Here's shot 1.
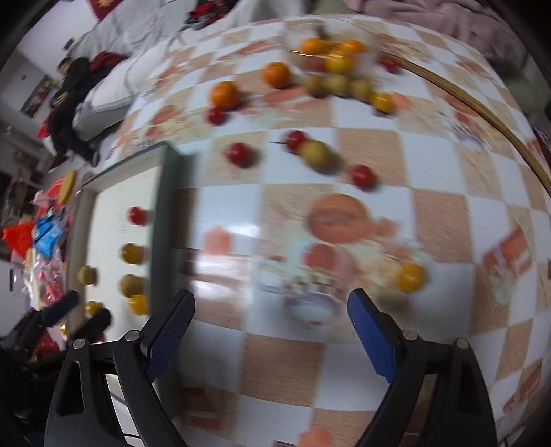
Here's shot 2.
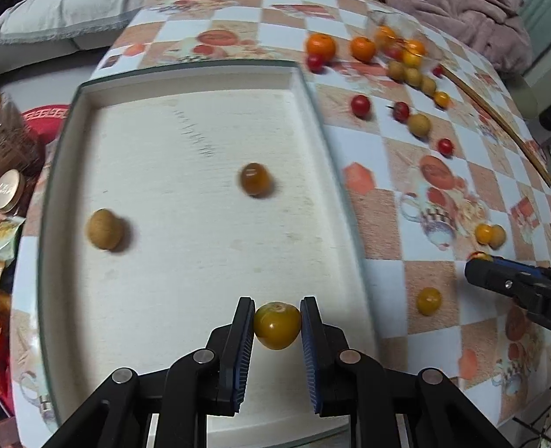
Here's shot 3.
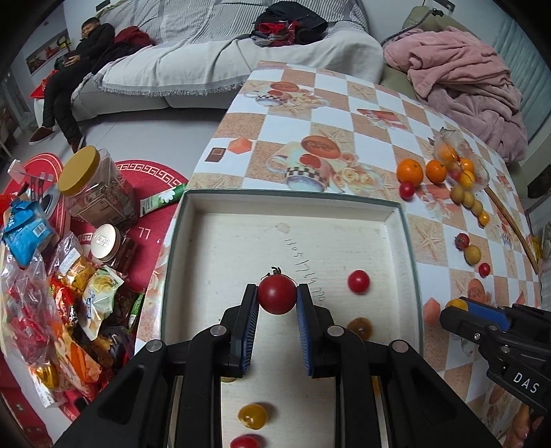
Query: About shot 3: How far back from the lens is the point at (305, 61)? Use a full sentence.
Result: The range from the camera to the point at (305, 61) is 56.7cm.
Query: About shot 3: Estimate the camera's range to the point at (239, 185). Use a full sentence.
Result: Judging by eye, the point at (239, 185) is 22.1cm from the camera.
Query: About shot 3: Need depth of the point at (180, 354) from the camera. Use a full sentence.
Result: In camera coordinates, the point at (180, 354) has a depth of 6.9cm.
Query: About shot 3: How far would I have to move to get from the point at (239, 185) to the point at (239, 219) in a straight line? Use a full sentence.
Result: The vector from the point at (239, 185) to the point at (239, 219) has a length of 4.4cm.
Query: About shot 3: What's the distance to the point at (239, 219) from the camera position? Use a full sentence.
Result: Along the camera's viewing axis, the point at (239, 219) is 20.0cm out.
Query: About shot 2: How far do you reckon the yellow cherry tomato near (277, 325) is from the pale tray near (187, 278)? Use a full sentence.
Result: distance from the yellow cherry tomato near (277, 325) to the pale tray near (187, 278) is roughly 8.5cm
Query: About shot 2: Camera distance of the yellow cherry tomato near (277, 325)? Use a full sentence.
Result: In camera coordinates, the yellow cherry tomato near (277, 325) has a depth of 10.5cm.
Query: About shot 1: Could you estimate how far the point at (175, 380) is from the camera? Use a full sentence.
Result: The scene depth at the point at (175, 380) is 15.4cm.
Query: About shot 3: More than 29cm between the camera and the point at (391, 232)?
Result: no
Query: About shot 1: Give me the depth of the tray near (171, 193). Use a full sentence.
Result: In camera coordinates, the tray near (171, 193) has a depth of 19.5cm.
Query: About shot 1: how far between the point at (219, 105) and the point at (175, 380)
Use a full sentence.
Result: The distance from the point at (219, 105) to the point at (175, 380) is 29.6cm.
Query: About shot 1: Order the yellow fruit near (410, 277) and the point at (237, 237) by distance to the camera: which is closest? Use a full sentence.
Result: Between the yellow fruit near (410, 277) and the point at (237, 237), the lens is nearest to the yellow fruit near (410, 277).
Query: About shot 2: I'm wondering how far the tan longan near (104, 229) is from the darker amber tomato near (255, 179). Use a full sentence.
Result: The distance separating the darker amber tomato near (255, 179) and the tan longan near (104, 229) is roughly 10.7cm.
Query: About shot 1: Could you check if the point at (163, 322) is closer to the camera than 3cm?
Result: no
